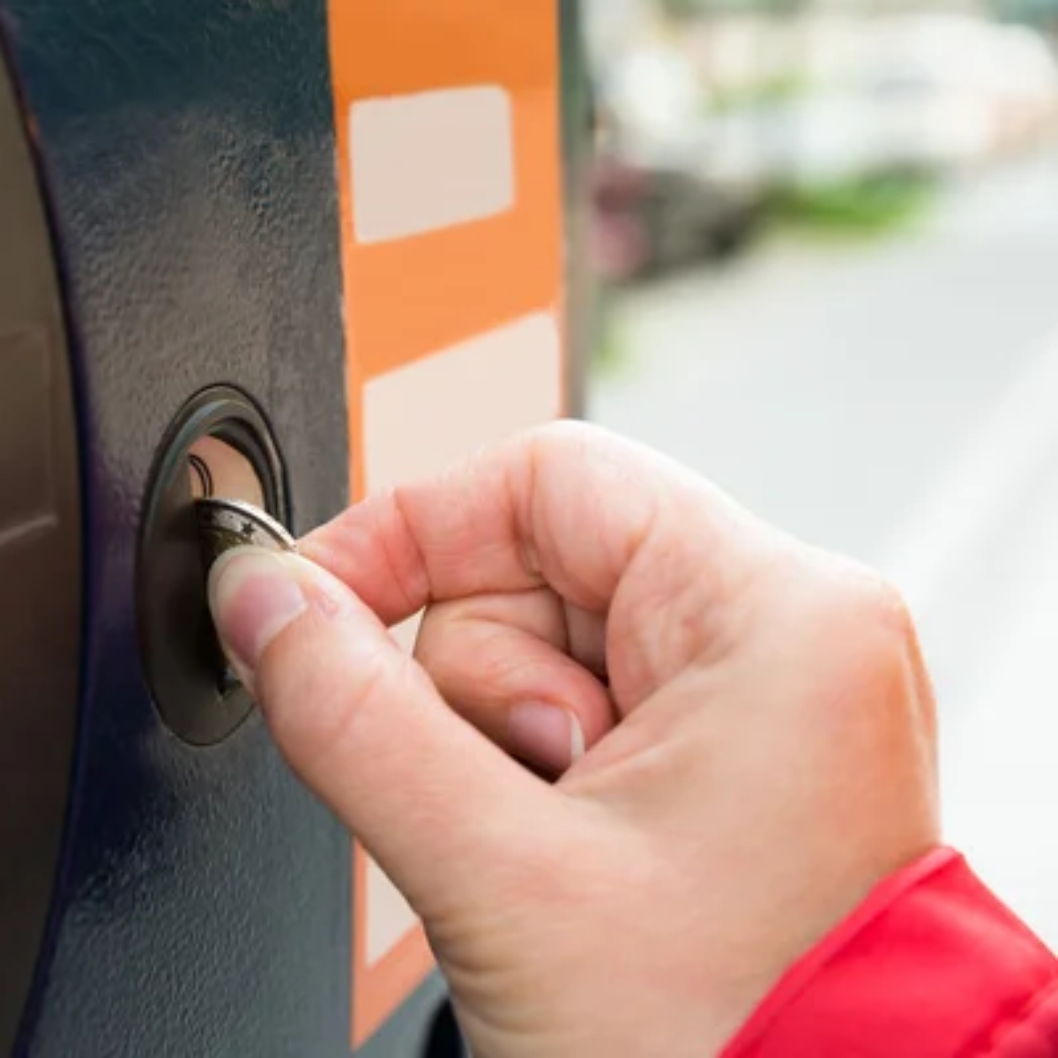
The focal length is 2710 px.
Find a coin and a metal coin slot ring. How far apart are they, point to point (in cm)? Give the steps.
Coin: at (236, 527), depth ≈ 47.8 cm
Metal coin slot ring: at (183, 548), depth ≈ 47.2 cm
Offset across the image ≈ 1.0 cm
Depth offset = 47.8 − 47.2 = 0.6 cm
Distance = √(offset across the image² + depth offset²) = √(1.0² + 0.6²) = 1.2 cm
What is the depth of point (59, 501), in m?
0.433
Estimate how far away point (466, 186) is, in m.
0.580
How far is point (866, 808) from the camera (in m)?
0.439
